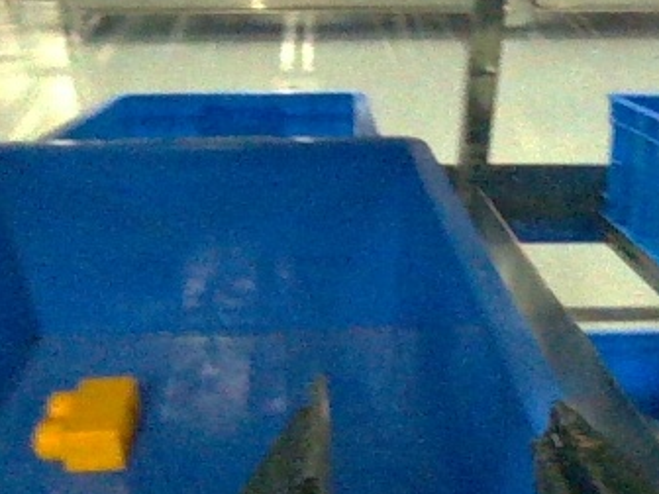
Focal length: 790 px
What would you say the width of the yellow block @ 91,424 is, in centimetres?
Approx. 6.3 centimetres.
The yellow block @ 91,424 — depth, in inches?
Approx. 20.1 inches.
